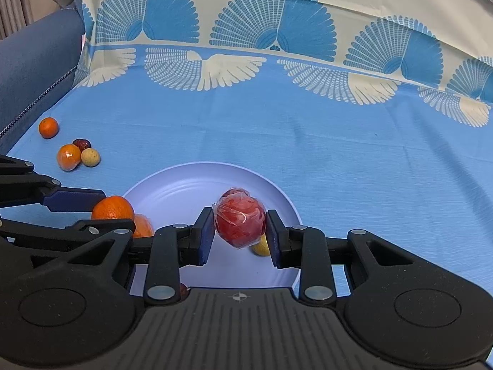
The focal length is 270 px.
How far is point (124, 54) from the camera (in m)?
0.57
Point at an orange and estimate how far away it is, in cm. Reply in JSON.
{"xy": [114, 207], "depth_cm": 18.6}
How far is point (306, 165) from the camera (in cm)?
34.9
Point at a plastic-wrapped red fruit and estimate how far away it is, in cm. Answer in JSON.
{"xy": [239, 215], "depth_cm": 13.5}
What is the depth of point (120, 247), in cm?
7.7
